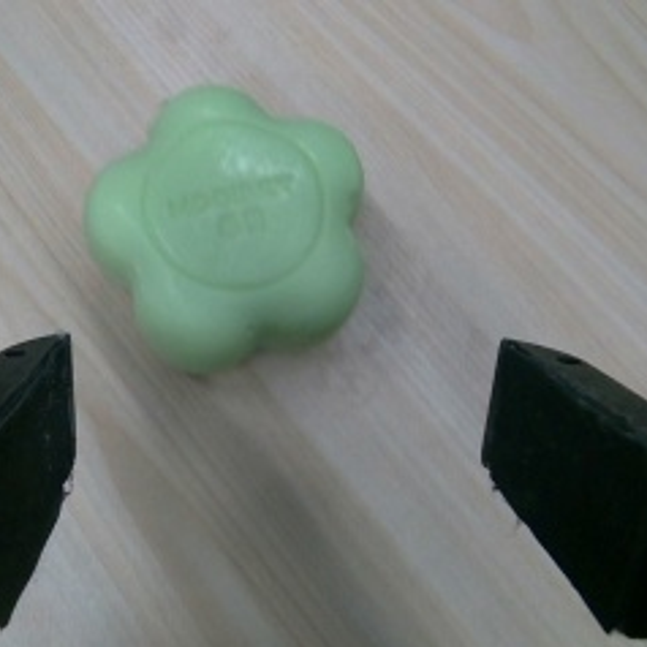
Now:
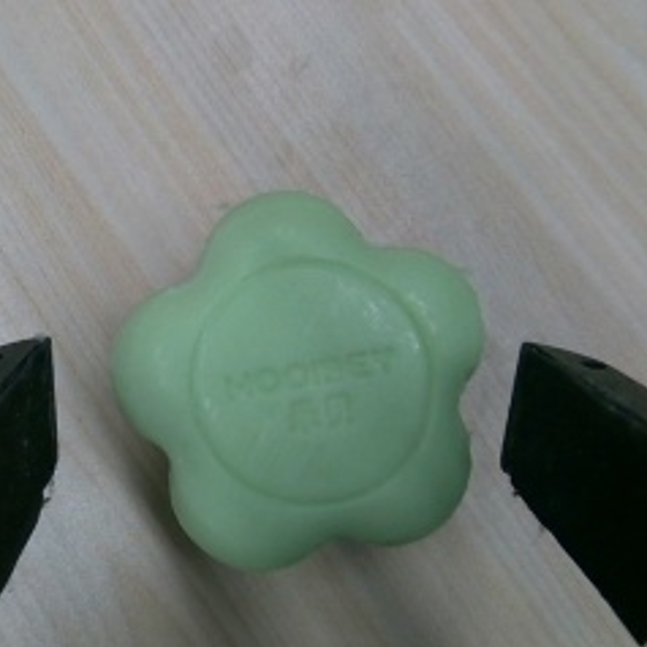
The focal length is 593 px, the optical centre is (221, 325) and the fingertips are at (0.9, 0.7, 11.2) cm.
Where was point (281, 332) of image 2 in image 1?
[207, 169]
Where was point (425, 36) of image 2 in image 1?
[316, 10]
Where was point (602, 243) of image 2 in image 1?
[468, 146]
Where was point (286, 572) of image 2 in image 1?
[241, 409]
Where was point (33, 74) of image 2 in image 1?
[19, 50]
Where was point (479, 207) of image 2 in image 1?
[370, 125]
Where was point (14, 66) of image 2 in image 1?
[4, 46]
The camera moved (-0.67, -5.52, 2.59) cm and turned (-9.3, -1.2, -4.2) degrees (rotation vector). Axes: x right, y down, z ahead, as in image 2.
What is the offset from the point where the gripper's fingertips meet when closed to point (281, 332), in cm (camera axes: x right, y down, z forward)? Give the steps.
In image 1: (207, 169)
Lens distortion: small
Corrected for the turn = (207, 169) rotated by (9.3, 1.2, 4.2) degrees = (235, 60)
Parallax in y = 60 - 332 = -272 px
Pixels from centre = 60 - 325 = -265 px
Depth = (focal length × move down - pixels from centre × move ahead) / parallax = (593 × (-5.52) - (-265) × 2.59) / (-272) = (-3273.36 - (-686.35)) / (-272) = -2587.01 / (-272) = 9.5 cm
Right of the camera = (x - centre x) × depth / focal length = (281 - 221) × 9.5 / 593 = 1.0 cm
Down from the camera = (y - centre y) × depth / focal length = (332 - 325) × 9.5 / 593 = 0.1 cm
From the fingertips = (right, down, depth) - fingertips = (1.0, 0.1, 9.5) - (0.9, 0.7, 11.2) = (0.1, -0.6, -1.7) cm
Would closing now pinch that exact spot? maybe
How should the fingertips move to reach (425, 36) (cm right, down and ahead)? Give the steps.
In image 1: (316, 10)
Lens distortion: small
Corrected for the turn = (316, 10) rotated by (9.3, 1.2, 4.2) degrees = (369, -118)
Parallax in y = -118 - 36 = -154 px
Pixels from centre = -118 - 325 = -443 px
Depth = (focal length × move down - pixels from centre × move ahead) / parallax = (593 × (-5.52) - (-443) × 2.59) / (-154) = (-3273.36 - (-1147.37)) / (-154) = -2125.99 / (-154) = 13.8 cm
Right of the camera = (x - centre x) × depth / focal length = (425 - 221) × 13.8 / 593 = 4.7 cm
Down from the camera = (y - centre y) × depth / focal length = (36 - 325) × 13.8 / 593 = -6.7 cm
From the fingertips = (right, down, depth) - fingertips = (4.7, -6.7, 13.8) - (0.9, 0.7, 11.2) = (3.8, -7.4, 2.6) cm
Would closing now pinch that exact spot? no
